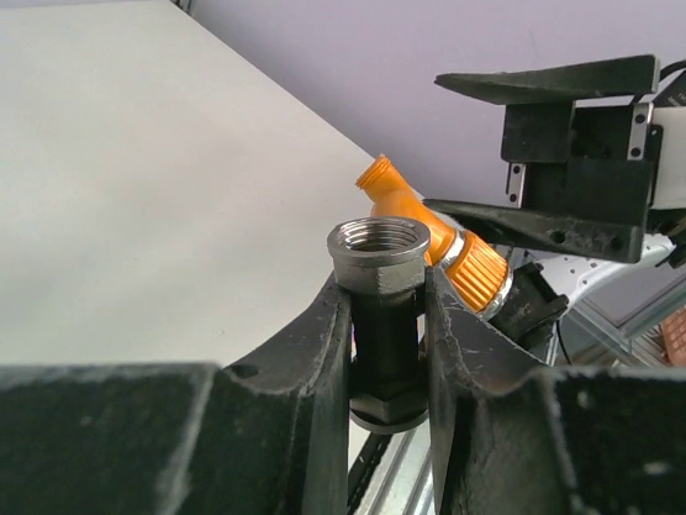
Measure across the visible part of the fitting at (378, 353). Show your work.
Actual size ≈ 5.8 cm
Edges: (378, 217), (378, 432)
Apparent size = 432 - 217 = 215 px
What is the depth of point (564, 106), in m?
0.30
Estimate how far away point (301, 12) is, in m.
0.83
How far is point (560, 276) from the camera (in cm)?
54.0
